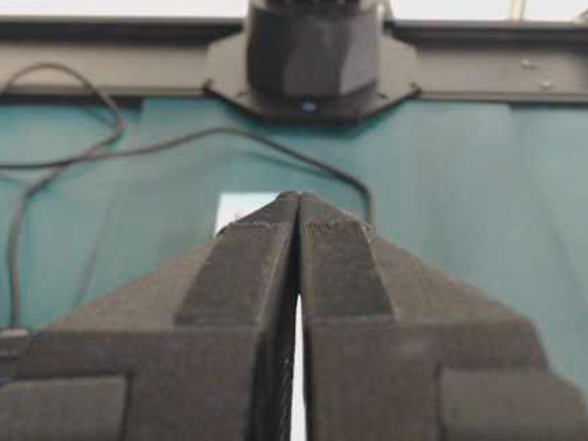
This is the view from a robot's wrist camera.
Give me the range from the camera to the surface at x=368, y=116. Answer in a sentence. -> It's roughly 75.0 cm from the lens.
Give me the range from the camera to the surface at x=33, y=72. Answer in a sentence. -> It's roughly 84.1 cm from the lens.
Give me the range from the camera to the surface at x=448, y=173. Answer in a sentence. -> It's roughly 69.1 cm from the lens.
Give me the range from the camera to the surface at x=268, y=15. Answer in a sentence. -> It's roughly 71.4 cm from the lens.
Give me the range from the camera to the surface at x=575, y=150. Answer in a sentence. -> It's roughly 72.4 cm from the lens.
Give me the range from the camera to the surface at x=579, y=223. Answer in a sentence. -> It's roughly 63.4 cm from the lens.
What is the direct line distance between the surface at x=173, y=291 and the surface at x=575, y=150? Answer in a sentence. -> They're about 67.8 cm apart.
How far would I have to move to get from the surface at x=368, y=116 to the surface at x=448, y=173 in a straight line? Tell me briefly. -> roughly 9.9 cm
